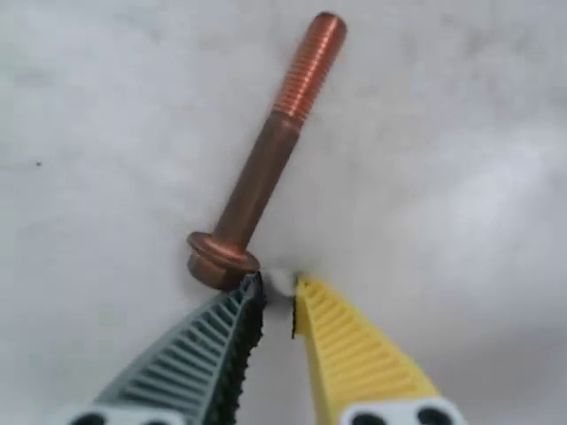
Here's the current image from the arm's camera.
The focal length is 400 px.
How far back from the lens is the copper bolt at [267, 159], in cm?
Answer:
Roughly 11.5 centimeters
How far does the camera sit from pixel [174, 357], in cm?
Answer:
Roughly 9.4 centimeters
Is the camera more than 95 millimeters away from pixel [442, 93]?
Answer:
Yes
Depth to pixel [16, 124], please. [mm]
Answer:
Roughly 115 millimeters
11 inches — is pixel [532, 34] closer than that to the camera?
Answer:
Yes
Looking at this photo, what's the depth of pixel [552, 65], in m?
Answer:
Roughly 0.122 meters
